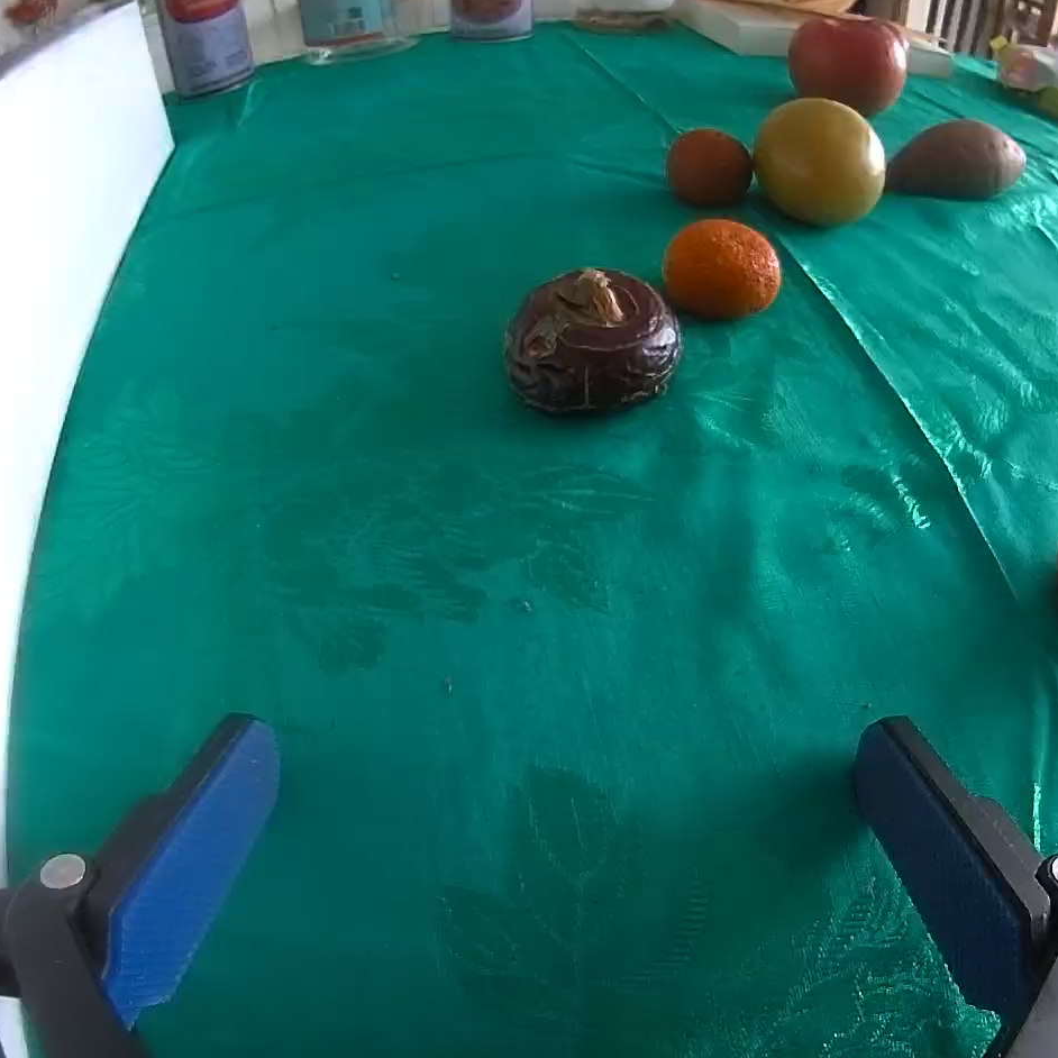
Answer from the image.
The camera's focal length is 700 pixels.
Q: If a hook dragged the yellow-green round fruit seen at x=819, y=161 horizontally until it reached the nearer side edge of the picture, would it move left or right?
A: right
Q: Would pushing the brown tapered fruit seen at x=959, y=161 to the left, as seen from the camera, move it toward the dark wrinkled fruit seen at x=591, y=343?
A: yes
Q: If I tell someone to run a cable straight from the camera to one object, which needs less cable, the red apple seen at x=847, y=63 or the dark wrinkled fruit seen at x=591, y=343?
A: the dark wrinkled fruit
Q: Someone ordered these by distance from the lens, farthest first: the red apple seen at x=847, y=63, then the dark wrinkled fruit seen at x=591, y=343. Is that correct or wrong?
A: correct
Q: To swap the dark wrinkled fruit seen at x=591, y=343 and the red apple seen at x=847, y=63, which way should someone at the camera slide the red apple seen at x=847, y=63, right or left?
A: left
